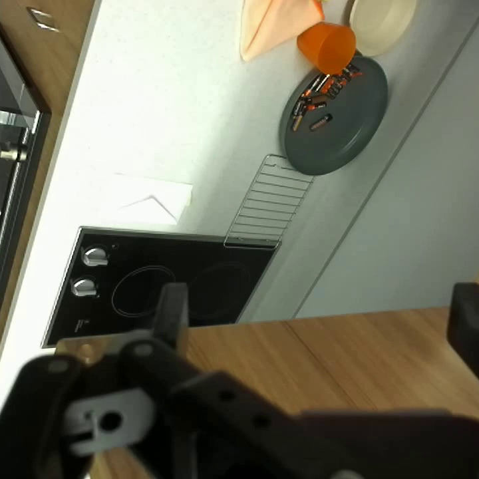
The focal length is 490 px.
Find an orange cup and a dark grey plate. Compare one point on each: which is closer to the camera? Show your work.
Orange cup: at (326, 40), depth ≈ 74.9 cm
Dark grey plate: at (320, 150), depth ≈ 95.1 cm
Compare the depths: 74.9 < 95.1
Closer to the camera: orange cup
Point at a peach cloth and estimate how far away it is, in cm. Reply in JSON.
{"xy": [263, 27], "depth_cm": 72.3}
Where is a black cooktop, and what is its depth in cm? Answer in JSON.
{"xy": [125, 261], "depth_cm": 89.4}
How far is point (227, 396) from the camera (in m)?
0.09
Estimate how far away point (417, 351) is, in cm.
41.9
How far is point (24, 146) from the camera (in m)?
0.80
